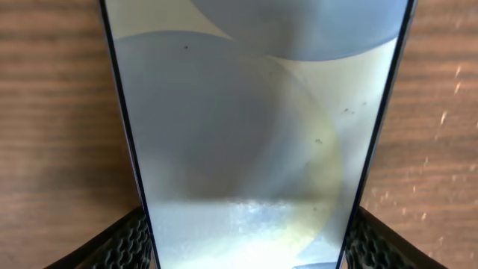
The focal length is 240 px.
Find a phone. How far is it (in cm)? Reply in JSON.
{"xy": [255, 78], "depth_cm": 6.5}
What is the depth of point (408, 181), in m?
0.091
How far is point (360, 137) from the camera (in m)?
0.073
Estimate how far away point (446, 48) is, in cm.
7.0
